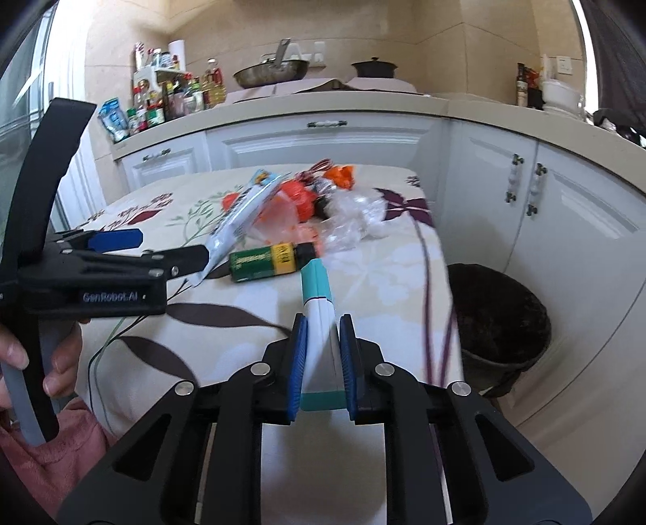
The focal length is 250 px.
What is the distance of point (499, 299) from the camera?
0.449 meters

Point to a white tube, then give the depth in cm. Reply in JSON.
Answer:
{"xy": [317, 291], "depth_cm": 13.5}

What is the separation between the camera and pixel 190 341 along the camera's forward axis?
14.3 cm

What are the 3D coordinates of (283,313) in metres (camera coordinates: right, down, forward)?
(-0.027, 0.036, 0.164)

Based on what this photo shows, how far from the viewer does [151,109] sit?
616 mm

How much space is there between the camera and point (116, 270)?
8.2cm

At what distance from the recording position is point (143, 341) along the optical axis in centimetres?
14.0

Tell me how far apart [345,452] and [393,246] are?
0.178m

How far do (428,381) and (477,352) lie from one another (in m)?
0.447

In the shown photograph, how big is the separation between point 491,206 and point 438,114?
351 millimetres

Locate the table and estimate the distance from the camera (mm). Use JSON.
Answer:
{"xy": [388, 291], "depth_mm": 176}

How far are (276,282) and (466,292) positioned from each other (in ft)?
1.528

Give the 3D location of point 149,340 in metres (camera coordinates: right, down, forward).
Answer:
(-0.126, 0.058, 0.141)

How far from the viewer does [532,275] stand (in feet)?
1.358

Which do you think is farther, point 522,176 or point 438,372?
point 522,176

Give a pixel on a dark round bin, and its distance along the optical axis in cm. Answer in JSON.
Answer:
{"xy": [497, 319], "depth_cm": 45.1}

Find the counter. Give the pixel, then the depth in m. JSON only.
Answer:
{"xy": [323, 105], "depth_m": 0.636}

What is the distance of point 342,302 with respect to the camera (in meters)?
0.169

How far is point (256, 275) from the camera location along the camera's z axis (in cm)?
18.7
